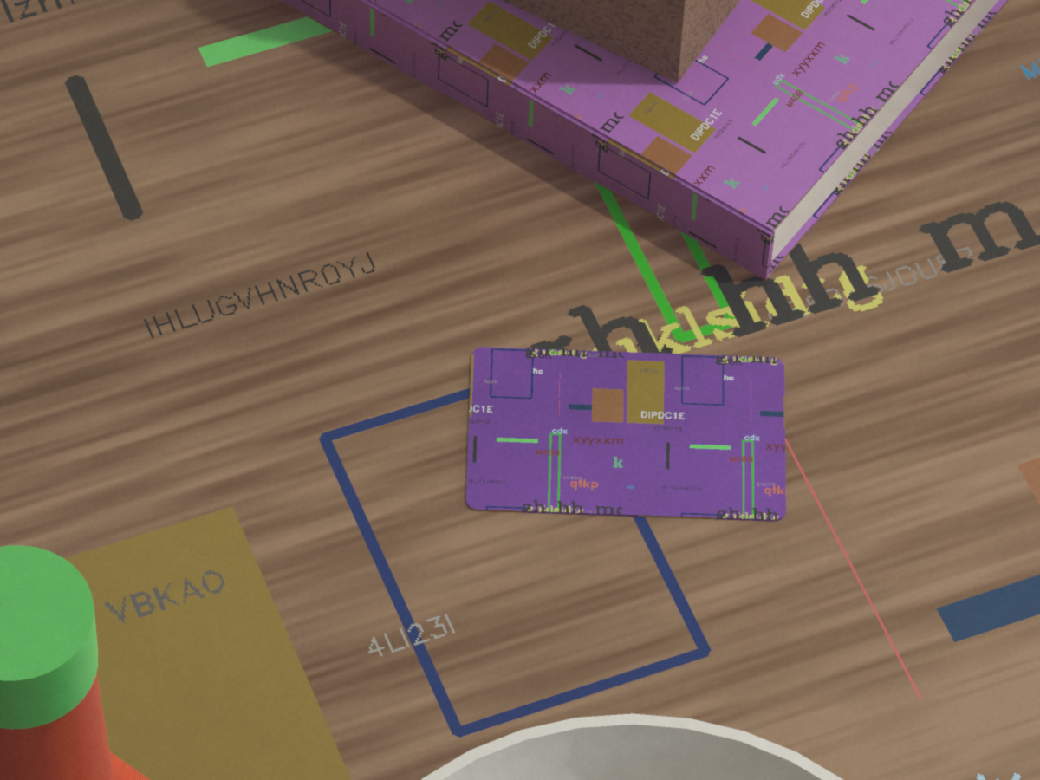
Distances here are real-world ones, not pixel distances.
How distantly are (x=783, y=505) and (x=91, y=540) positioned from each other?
18.5 cm

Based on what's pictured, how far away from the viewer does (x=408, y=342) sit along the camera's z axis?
49.97 inches

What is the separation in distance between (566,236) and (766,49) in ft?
0.259

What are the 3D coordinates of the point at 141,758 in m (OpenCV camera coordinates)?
(-0.098, 0.095, 1.189)

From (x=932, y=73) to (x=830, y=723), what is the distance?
22.1 cm

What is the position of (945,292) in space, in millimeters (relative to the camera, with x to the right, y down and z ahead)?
(118, -27, 1284)

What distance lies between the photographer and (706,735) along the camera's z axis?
1.121 meters

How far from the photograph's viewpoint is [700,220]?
1284 mm

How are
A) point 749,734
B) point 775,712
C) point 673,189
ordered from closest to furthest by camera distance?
point 749,734 < point 775,712 < point 673,189

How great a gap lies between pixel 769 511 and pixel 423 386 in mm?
102

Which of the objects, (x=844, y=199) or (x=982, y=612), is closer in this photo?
(x=982, y=612)

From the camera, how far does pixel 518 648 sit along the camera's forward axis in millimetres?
1212

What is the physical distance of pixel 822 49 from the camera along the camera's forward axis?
51.41 inches

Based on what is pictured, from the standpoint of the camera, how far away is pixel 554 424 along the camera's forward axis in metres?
1.253

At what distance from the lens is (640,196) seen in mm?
1294

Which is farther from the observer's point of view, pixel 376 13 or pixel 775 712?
pixel 376 13

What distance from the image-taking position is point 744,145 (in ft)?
4.216
